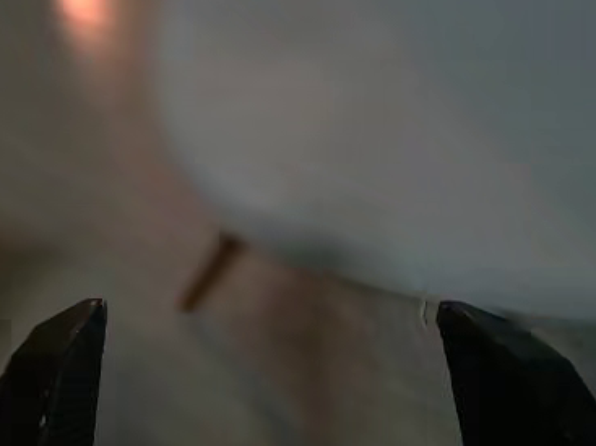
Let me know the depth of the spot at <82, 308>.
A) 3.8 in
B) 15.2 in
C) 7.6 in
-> A) 3.8 in
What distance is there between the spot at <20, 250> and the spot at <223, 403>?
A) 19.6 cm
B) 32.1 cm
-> B) 32.1 cm
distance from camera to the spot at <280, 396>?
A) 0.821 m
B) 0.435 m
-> A) 0.821 m
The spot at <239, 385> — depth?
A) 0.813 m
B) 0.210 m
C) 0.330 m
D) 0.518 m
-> A) 0.813 m
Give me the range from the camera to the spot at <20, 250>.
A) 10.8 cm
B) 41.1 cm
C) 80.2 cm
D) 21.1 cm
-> C) 80.2 cm
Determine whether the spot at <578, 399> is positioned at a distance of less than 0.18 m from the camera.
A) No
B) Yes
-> B) Yes
